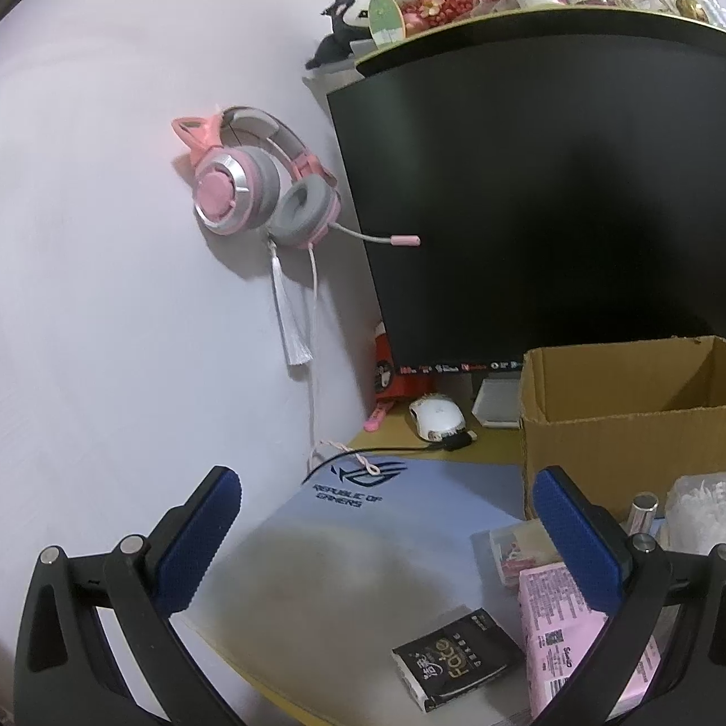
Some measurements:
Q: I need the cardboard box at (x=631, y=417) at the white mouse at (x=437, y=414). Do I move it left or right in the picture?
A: left
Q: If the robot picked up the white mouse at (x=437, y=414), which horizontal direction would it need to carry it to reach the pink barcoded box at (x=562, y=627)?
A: right
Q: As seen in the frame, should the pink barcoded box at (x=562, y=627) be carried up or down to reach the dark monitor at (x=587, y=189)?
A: up
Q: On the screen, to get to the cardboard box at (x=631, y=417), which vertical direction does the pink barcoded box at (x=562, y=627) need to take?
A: up
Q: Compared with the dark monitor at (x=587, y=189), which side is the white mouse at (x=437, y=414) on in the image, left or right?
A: left
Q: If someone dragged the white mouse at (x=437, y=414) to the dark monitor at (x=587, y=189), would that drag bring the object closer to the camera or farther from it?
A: closer
